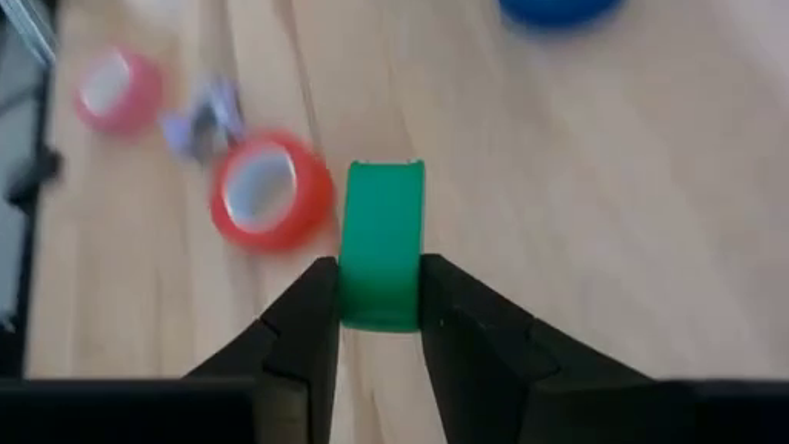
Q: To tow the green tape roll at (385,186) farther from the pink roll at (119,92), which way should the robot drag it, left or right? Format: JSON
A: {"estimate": "right"}
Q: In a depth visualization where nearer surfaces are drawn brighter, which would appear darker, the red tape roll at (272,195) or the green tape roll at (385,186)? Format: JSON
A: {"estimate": "the red tape roll"}
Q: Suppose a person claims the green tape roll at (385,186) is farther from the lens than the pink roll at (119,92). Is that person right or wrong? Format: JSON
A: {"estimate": "wrong"}
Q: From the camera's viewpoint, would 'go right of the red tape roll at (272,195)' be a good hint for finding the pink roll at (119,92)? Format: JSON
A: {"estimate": "no"}
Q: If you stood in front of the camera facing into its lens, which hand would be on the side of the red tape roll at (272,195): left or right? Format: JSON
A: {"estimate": "right"}
